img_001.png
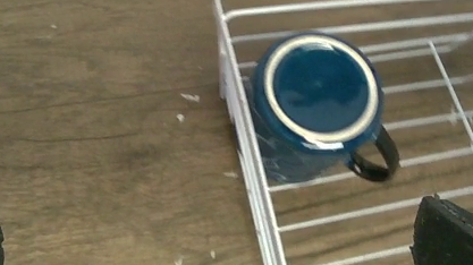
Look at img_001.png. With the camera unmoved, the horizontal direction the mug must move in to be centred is left.
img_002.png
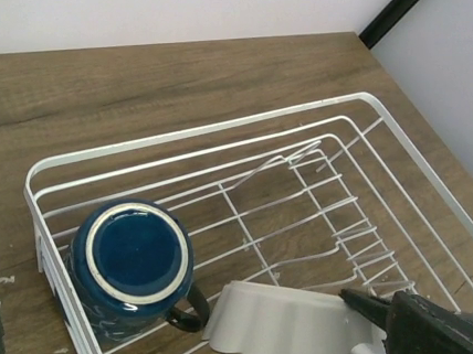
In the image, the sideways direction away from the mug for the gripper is right.
